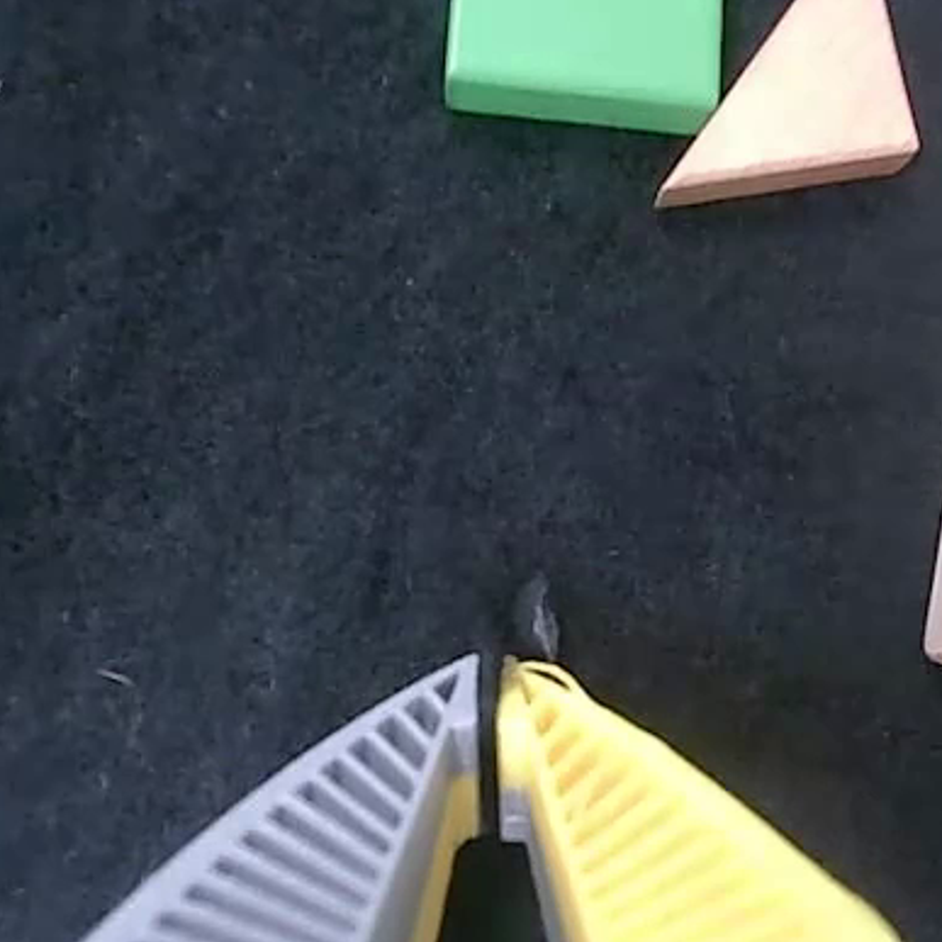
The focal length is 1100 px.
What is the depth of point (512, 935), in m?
0.134
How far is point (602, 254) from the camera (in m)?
0.145
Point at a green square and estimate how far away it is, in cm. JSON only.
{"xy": [587, 27], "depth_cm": 13.9}
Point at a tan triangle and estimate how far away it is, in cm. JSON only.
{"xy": [802, 110], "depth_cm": 14.2}
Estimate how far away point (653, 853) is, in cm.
9.5
